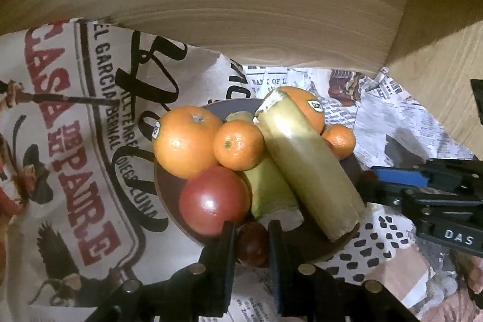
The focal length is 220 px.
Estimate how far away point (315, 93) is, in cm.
35.6
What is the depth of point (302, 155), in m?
0.139
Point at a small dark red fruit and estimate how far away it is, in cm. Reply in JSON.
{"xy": [251, 244], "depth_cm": 11.0}
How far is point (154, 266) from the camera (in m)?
0.133
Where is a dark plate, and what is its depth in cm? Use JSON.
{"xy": [163, 188], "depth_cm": 15.5}
